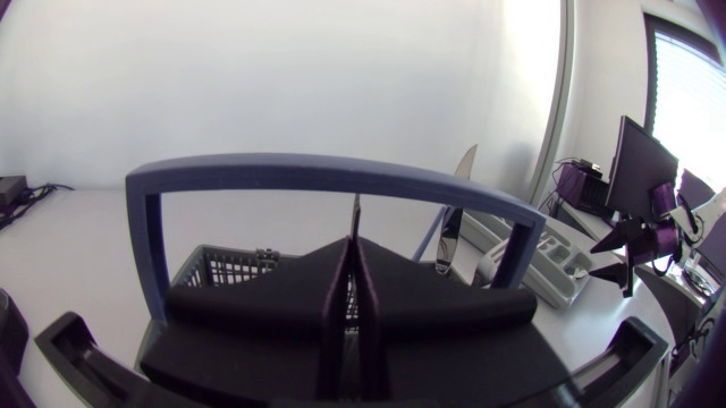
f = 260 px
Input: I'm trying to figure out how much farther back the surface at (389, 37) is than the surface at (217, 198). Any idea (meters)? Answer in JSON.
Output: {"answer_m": 0.100}
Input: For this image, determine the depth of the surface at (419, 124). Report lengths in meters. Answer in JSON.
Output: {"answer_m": 0.741}
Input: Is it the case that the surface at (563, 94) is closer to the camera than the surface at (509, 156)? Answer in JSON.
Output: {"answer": true}
